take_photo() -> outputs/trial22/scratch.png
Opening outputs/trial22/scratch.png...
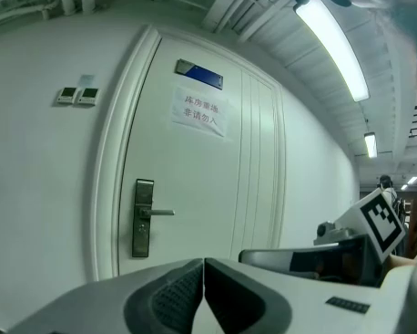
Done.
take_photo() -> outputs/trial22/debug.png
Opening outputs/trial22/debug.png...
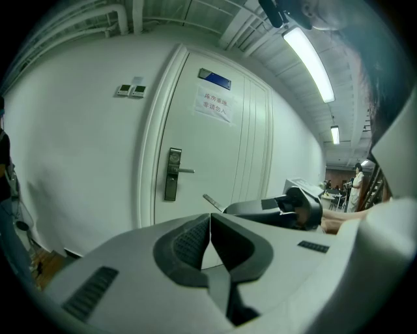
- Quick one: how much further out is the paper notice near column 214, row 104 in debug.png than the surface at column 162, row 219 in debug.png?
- Approx. 0.095 m
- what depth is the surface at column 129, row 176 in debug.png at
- Approx. 0.486 m
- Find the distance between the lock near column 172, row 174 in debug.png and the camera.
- Approx. 0.574 m
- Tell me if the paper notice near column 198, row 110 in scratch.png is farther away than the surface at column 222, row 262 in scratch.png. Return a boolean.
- True
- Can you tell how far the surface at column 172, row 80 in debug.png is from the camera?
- Approx. 0.529 m
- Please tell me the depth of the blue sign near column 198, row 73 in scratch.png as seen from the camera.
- Approx. 0.744 m
